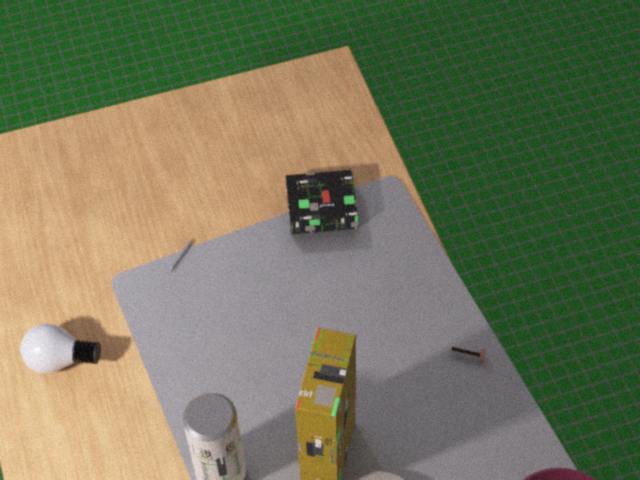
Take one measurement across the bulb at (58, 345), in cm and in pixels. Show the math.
Real span ≈ 6.8 cm
Edges: (21, 353), (83, 341)
Span in pixels = sqrt((83 - 21)^2 + (353 - 341)^2) = 63 px
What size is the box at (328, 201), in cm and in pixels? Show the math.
Real span ≈ 8.1 cm
Edges: (288, 204), (355, 199)
Span in pixels = sqrt((355 - 288)^2 + (204 - 199)^2) = 67 px
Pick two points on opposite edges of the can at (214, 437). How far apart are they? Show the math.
Real span ≈ 5.1 cm
Edges: (188, 442), (239, 434)
Span in pixels = sqrt((239 - 188)^2 + (442 - 434)^2) = 52 px
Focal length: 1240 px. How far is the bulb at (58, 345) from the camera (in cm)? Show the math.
Depth = focal length * real span / span in pixels = 1240 * 6.8 / 63 = 133.8 cm
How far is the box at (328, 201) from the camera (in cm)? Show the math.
Depth = focal length * real span / span in pixels = 1240 * 8.1 / 67 = 149.9 cm
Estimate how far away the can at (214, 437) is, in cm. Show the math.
Depth = focal length * real span / span in pixels = 1240 * 5.1 / 52 = 121.6 cm
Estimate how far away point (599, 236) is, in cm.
254.4
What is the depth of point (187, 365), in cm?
139.6
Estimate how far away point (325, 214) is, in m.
1.48
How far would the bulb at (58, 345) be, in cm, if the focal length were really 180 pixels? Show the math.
Depth = focal length * real span / span in pixels = 180 * 6.8 / 63 = 19.4 cm
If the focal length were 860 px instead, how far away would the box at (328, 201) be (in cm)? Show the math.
Depth = focal length * real span / span in pixels = 860 * 8.1 / 67 = 104.0 cm
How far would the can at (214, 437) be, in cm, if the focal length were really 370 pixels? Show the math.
Depth = focal length * real span / span in pixels = 370 * 5.1 / 52 = 36.3 cm
